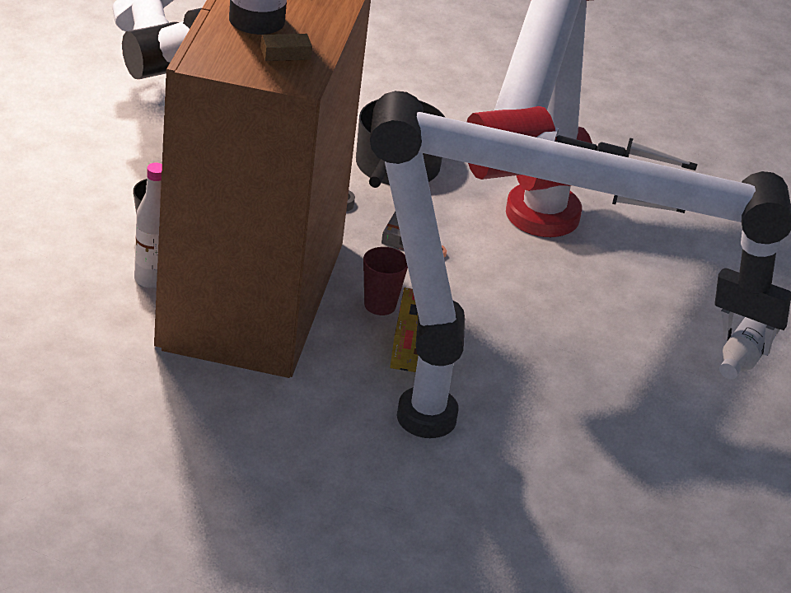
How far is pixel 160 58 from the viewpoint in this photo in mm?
3494

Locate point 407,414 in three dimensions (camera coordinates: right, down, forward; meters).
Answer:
(0.019, 0.190, 3.110)

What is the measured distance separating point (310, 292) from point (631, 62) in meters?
1.240

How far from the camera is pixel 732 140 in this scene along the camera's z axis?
3.941 meters

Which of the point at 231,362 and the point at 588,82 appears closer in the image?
the point at 231,362

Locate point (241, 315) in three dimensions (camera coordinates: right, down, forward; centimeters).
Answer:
(-25.0, 3.1, 314.3)

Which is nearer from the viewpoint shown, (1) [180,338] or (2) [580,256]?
(1) [180,338]

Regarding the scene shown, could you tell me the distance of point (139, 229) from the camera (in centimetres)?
328.5

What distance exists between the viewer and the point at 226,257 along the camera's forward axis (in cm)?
307.8

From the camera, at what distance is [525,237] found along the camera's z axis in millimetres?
3591

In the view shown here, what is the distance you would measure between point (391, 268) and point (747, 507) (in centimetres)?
74.3

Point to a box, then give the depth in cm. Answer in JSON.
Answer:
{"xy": [286, 47], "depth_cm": 293.8}

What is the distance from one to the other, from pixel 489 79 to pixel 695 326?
84.5 cm

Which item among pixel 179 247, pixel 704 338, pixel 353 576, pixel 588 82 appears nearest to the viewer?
pixel 353 576

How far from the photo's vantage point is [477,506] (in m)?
3.010

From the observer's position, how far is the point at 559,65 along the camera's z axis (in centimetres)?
324.7

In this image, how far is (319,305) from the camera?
3.361 metres
